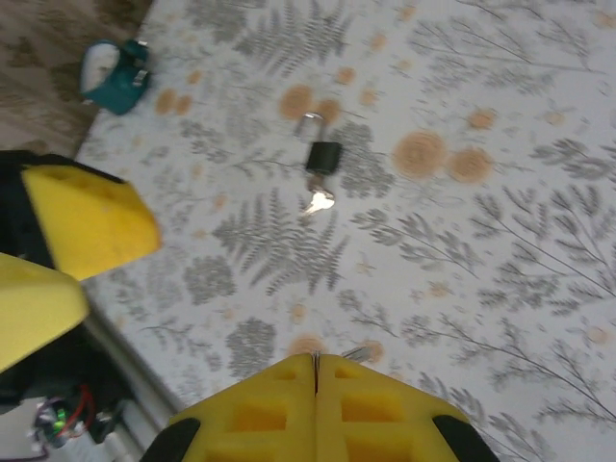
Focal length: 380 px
Input: How far from the camera would you say point (114, 250) is?
Output: It's 16.6 centimetres away.
Input: How far from the camera would you say point (510, 77) is?
Output: It's 28.7 centimetres away.
Input: How far from the camera would you say point (565, 286) is?
Output: It's 24.0 centimetres away.
Input: How far from the camera would you say point (596, 421) is?
Output: It's 21.8 centimetres away.
Input: How far from the camera would you say point (534, 45) is?
Output: It's 28.4 centimetres away.
Input: How far from the camera would you say point (481, 251) is?
Output: It's 27.0 centimetres away.
